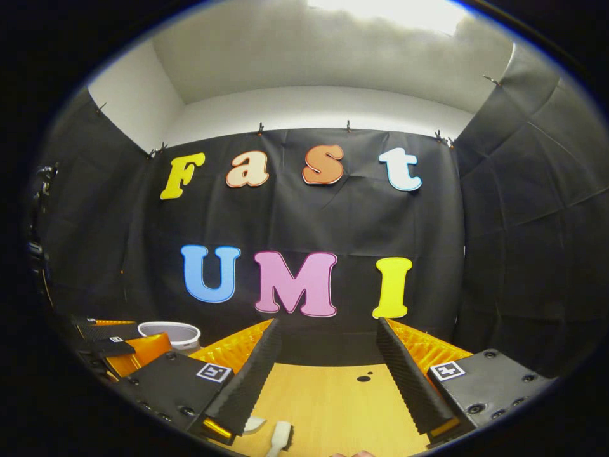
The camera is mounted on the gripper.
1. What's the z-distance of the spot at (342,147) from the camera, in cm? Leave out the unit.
100.6
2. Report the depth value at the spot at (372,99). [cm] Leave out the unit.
143.7
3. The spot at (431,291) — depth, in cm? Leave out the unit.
74.5
